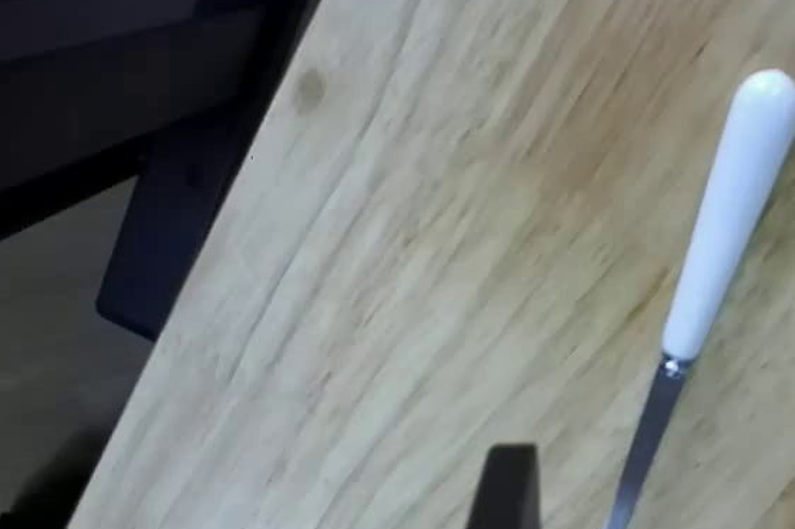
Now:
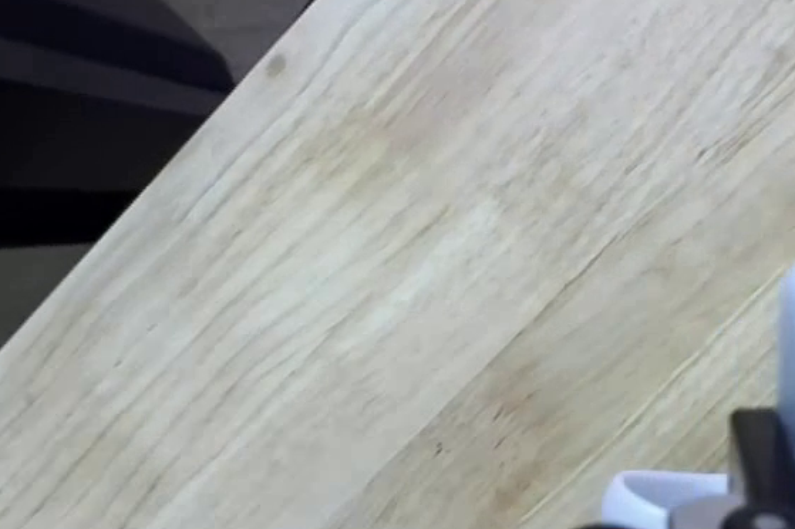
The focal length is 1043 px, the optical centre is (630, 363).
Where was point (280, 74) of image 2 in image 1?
[321, 104]
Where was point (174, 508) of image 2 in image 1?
out of view
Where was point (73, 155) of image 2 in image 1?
[40, 134]
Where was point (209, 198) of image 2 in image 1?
[266, 334]
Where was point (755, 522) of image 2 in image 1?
on the gripper
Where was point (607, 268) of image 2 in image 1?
out of view
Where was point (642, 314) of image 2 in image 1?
out of view
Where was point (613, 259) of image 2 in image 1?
out of view
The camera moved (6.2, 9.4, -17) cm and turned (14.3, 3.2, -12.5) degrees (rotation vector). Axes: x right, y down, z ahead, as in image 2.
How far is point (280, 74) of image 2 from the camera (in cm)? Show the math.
Match in image 1: (321, 104)
Lens distortion: small
With the camera's turn undone = (321, 104) rotated by (-14.3, -3.2, 12.5) degrees = (304, 300)
Shift in y = 300 - 74 = 226 px
Pixels from centre = 300 - 363 = -63 px
Depth = (focal length × move down - pixels from centre × move ahead) / shift = (1043 × 9.4 - (-63) × (-17)) / 226 = (9804.2 - 1071) / 226 = 8733.2 / 226 = 38.6 cm
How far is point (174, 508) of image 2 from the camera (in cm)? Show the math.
Match in image 1: out of view, so can't triangulate
Estimated depth ≈ 41.5 cm
